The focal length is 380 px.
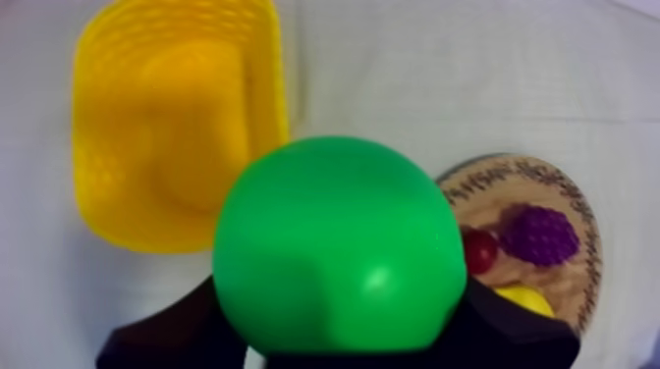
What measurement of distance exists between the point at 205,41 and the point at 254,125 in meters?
0.110

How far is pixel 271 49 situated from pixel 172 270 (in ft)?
0.852

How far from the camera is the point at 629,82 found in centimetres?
47.4

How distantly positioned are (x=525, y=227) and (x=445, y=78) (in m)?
0.204

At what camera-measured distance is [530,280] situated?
42.7 centimetres

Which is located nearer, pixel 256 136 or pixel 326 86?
pixel 256 136

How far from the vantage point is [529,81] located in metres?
0.451

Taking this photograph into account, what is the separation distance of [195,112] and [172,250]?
0.170 m

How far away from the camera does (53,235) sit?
37.0cm

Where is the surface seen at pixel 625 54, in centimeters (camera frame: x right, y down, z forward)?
(51.1, -22.9, 47.8)

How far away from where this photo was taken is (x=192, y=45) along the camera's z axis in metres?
0.374

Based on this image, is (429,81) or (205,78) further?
(429,81)

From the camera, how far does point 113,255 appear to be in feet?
1.250

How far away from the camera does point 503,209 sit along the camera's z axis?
419 millimetres

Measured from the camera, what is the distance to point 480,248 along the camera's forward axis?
0.382 m

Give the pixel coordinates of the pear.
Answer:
[339,245]

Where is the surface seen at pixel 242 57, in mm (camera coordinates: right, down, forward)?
(-93, -137, 379)
